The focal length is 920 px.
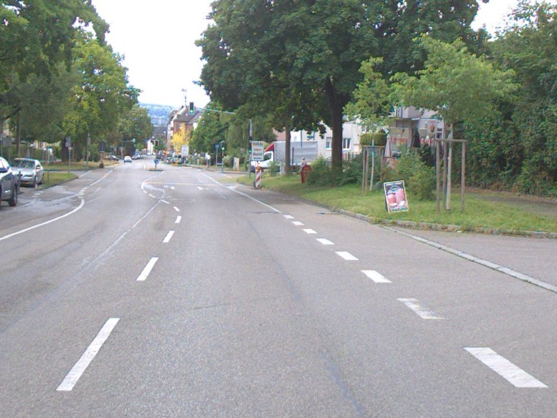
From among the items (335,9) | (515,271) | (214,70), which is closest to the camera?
(515,271)

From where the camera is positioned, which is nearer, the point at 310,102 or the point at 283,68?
the point at 283,68

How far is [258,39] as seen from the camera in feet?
141

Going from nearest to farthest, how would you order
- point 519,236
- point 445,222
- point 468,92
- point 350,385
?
point 350,385 < point 519,236 < point 445,222 < point 468,92

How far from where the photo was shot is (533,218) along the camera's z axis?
22.1 metres

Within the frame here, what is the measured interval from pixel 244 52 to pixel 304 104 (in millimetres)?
13995

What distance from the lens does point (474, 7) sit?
44635 mm

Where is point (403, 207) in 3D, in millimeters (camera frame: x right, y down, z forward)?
(3461, -46, 25478)

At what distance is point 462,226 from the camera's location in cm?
2163

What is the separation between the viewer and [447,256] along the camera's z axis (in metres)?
16.0

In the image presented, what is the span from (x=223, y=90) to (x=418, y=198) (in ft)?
64.4

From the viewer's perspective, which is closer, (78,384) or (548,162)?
(78,384)

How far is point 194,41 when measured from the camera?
1766 inches

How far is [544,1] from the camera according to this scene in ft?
110

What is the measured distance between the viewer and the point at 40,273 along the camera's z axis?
43.1 ft

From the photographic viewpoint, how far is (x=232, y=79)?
4231 cm

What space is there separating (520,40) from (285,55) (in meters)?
13.5

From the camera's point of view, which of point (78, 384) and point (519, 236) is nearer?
point (78, 384)

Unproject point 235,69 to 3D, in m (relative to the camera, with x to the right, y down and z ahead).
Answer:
(-2.01, -6.15, 42.13)

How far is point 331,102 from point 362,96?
38.4 feet

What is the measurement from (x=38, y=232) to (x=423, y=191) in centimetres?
1375

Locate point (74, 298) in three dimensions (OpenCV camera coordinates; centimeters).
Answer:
(-235, 99, 1060)

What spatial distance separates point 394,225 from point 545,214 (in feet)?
12.2
